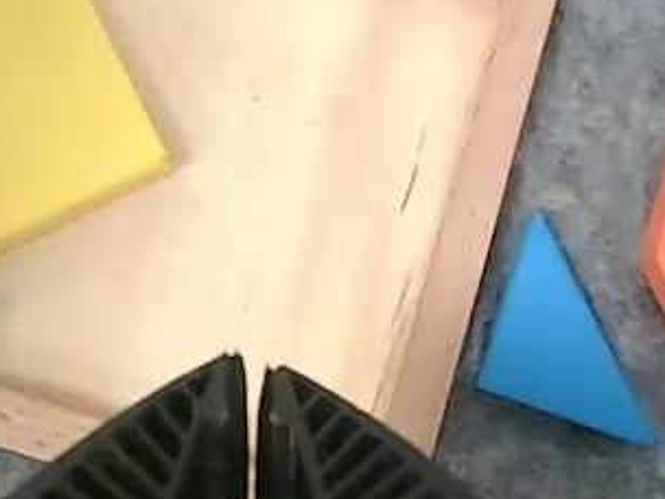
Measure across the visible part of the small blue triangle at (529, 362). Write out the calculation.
Physical size ≈ 2.4 cm
Edges: (482, 387), (599, 327)
Size in pixels = sqrt((599 - 482)^2 + (387 - 327)^2) = 131 px
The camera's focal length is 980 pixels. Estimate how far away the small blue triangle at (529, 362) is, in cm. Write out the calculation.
Depth = focal length * physical size / size in pixels = 980 * 2.4 / 131 = 18.0 cm
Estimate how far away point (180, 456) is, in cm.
11.0
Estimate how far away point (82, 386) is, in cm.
18.1
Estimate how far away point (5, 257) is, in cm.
18.4
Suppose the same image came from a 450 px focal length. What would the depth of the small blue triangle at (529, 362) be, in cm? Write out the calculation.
Depth = focal length * physical size / size in pixels = 450 * 2.4 / 131 = 8.2 cm
